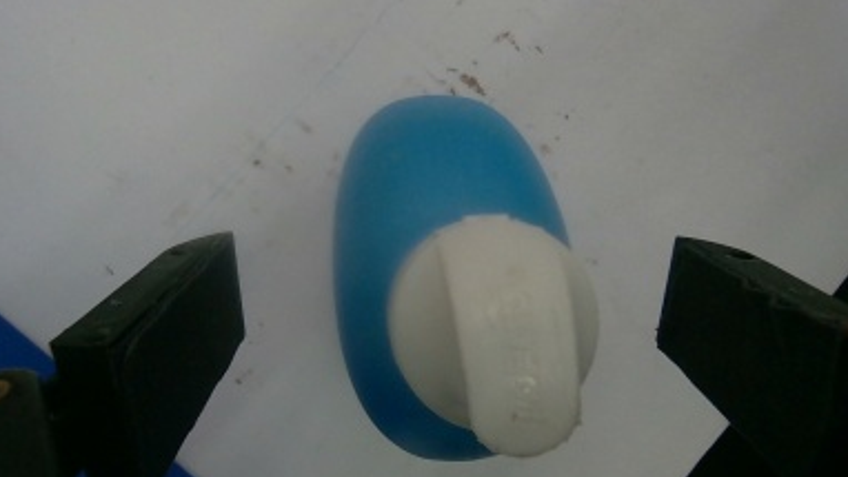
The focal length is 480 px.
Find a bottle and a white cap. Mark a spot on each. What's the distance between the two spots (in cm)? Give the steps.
Bottle: pixel (469, 320), depth: about 6.5 cm
White cap: pixel (491, 298), depth: about 6.6 cm
Difference in the image plane: about 0.4 cm
Depth difference = 6.6 - 6.5 = 0.1 cm
Straight-line distance = sqrt(difference in the image plane^2 + depth difference^2) = sqrt(0.4^2 + 0.1^2) = 0.4 cm
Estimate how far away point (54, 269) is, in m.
0.246
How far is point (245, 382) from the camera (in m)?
0.251
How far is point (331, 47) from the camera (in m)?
0.262
